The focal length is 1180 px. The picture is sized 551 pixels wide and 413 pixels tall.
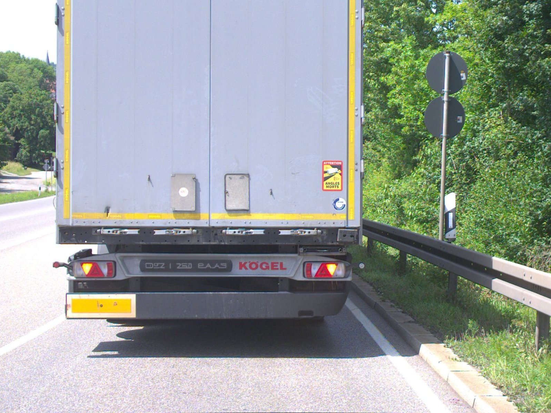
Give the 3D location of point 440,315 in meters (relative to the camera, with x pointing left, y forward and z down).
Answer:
(-1.72, 12.28, 1.13)

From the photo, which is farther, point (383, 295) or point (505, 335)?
point (383, 295)

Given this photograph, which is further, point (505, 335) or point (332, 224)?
point (505, 335)

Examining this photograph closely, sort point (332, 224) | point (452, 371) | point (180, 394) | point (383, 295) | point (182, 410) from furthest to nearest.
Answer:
point (383, 295) → point (332, 224) → point (452, 371) → point (180, 394) → point (182, 410)

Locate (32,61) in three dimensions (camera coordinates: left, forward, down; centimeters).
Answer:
(198, 966, -118)

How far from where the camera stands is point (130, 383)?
8.87 meters

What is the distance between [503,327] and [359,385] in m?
3.06

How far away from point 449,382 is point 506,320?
346cm

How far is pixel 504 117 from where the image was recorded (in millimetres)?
23139

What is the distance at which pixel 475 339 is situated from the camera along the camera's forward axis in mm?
10538

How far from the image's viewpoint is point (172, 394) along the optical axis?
849cm

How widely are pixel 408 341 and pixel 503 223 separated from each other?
6.78 metres

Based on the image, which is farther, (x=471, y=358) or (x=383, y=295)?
(x=383, y=295)

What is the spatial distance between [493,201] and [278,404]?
1292 centimetres

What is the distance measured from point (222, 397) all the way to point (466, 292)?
17.9 ft

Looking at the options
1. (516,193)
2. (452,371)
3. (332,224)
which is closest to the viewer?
(452,371)

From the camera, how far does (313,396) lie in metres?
9.18

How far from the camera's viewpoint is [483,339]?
415 inches

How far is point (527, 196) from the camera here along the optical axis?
1774cm

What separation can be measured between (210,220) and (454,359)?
7.53ft

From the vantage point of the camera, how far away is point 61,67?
9537 millimetres

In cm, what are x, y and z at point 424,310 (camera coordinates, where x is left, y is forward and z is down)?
(-160, 1267, 112)

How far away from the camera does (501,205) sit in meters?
20.3
